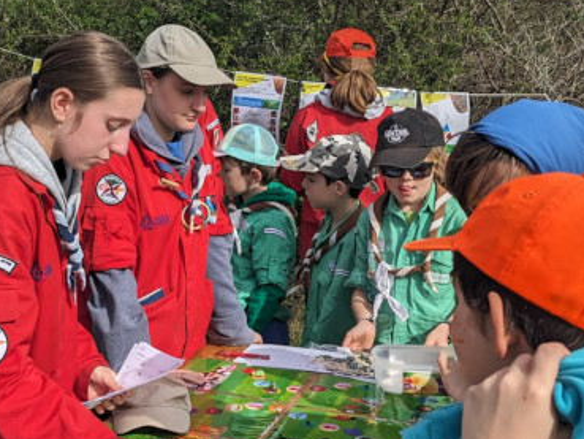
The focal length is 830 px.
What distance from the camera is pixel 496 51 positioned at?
6229 millimetres

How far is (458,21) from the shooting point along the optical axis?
614 centimetres

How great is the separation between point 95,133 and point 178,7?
458cm

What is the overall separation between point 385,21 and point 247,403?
4.29 meters

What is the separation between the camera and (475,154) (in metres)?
2.29

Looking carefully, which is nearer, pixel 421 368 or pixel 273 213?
pixel 421 368

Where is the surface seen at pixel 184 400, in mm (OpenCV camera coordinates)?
(-307, 509, 2393)

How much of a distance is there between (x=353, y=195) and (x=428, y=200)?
0.75m

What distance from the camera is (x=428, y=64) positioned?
617 cm

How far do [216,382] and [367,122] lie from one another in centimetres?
262

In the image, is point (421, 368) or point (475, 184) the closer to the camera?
point (475, 184)

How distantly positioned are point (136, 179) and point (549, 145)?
1.53m

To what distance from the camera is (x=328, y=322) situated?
3.98 m

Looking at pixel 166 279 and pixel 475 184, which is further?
pixel 166 279

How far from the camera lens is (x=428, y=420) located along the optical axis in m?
1.38

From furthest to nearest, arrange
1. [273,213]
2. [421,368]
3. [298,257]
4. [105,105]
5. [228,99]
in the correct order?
[228,99] > [298,257] > [273,213] > [421,368] > [105,105]

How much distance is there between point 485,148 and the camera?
226 cm

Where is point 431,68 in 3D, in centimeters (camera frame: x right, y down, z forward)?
(100, -109, 618)

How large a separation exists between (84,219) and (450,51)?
3.91 metres

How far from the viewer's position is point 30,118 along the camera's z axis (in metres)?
2.10

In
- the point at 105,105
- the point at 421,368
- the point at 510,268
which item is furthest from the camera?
the point at 421,368

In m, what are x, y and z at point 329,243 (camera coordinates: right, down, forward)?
(0.18, 0.11, 4.21)

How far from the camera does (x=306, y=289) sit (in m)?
5.33
